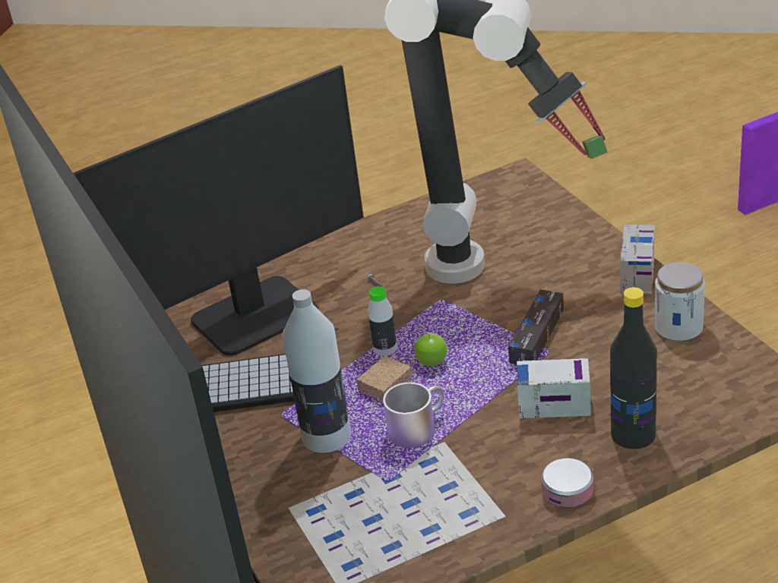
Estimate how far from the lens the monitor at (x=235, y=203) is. 2.54 metres
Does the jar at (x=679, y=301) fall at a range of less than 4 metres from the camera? yes
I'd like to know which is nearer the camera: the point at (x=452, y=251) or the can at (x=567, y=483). the can at (x=567, y=483)
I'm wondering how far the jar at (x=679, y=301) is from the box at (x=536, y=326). 0.26 metres
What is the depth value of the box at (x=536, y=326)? 2.51 metres
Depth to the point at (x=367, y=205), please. 4.68 metres
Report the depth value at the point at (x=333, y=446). 2.35 metres
